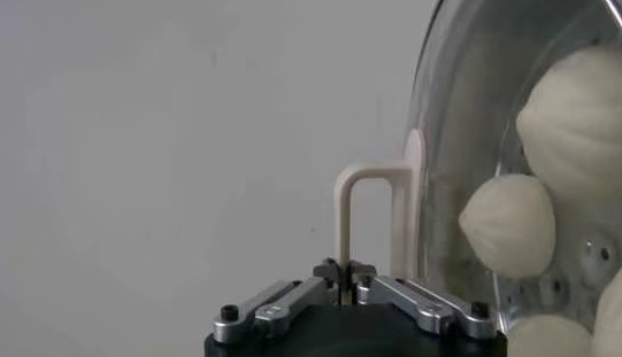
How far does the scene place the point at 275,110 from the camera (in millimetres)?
498

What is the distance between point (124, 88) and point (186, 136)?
4.00 inches

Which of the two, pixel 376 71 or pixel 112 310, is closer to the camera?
pixel 376 71

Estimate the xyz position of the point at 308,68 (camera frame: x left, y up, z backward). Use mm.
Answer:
(3, 142, -490)

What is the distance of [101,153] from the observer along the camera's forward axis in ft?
1.69

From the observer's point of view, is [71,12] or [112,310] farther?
[112,310]

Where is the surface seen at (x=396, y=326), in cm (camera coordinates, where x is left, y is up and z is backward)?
(-3.5, -6.2, -15.5)

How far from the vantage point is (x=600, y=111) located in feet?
0.54

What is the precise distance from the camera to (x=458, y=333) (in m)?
0.15

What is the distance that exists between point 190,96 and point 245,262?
0.23m

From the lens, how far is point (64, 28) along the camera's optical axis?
49.8 centimetres

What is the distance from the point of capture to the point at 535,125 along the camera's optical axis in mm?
187

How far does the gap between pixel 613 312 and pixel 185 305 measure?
51.3 centimetres

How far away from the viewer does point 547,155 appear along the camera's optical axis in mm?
191

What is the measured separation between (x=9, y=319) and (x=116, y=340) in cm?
15.5

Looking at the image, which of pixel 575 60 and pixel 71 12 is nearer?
pixel 575 60

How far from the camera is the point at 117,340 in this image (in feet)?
1.80
